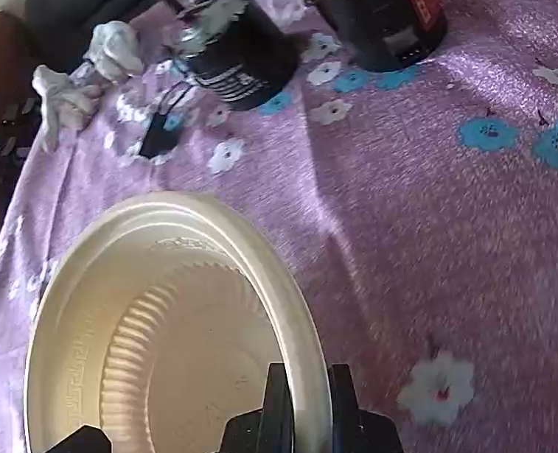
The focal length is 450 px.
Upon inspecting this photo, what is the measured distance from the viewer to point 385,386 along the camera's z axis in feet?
0.48

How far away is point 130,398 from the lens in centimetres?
18.3

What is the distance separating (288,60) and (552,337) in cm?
20.9

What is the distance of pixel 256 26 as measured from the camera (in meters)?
0.24

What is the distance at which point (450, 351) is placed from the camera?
0.14m

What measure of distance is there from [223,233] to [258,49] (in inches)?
6.29

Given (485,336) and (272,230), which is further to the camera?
(272,230)

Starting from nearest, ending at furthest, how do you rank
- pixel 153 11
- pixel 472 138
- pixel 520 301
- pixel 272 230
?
pixel 520 301 < pixel 472 138 < pixel 272 230 < pixel 153 11

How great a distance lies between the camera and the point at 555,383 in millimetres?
114

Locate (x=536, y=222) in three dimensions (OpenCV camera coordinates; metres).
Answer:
(0.089, -0.003, 0.140)

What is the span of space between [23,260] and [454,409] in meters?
0.40

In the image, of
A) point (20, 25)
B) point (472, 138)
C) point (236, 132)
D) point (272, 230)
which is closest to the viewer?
point (472, 138)

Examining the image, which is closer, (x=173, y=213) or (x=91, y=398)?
(x=173, y=213)

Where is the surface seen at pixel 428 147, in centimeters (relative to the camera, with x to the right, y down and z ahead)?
(6.2, -3.4, 18.0)

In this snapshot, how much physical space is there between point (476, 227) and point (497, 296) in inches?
1.08

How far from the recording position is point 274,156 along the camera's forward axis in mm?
236

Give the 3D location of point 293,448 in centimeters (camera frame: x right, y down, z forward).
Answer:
(0.3, 4.6, 8.7)

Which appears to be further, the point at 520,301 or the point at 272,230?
the point at 272,230

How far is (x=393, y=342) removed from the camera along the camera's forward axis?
0.498 feet

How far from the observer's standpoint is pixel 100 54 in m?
0.42

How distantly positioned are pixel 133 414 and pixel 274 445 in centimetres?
12.3

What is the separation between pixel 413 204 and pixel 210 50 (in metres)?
0.14

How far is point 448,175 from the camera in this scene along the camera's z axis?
168mm
